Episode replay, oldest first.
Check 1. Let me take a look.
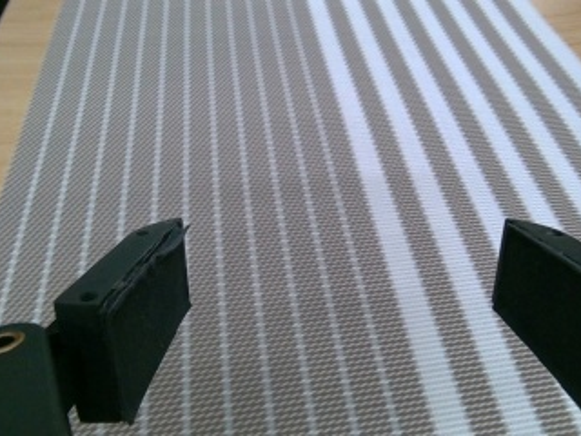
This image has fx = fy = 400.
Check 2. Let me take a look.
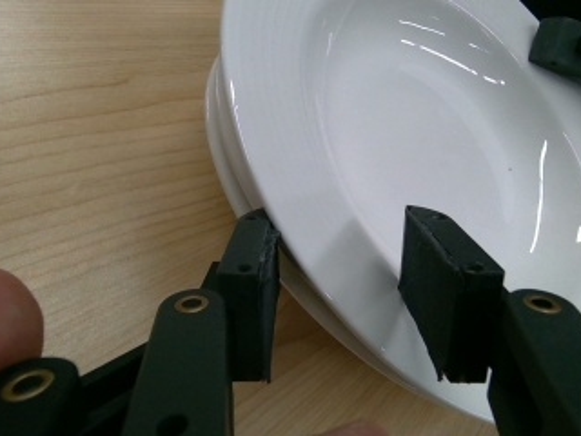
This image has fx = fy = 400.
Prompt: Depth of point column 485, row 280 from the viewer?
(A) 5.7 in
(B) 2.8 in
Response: B

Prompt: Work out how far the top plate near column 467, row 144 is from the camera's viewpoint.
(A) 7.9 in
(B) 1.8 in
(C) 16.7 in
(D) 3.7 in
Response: A

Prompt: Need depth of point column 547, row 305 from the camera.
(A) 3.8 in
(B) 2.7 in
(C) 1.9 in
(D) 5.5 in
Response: B

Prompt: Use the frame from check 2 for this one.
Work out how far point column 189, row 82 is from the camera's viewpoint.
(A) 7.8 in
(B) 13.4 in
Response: A

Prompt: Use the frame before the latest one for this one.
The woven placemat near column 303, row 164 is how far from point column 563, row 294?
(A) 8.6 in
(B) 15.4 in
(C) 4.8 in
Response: C

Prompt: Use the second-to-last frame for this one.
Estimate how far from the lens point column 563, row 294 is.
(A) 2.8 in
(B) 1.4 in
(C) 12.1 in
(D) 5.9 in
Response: A

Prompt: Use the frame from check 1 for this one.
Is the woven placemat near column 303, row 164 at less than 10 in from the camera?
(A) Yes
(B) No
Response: A

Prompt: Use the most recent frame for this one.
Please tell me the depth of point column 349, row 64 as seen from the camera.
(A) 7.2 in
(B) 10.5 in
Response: A

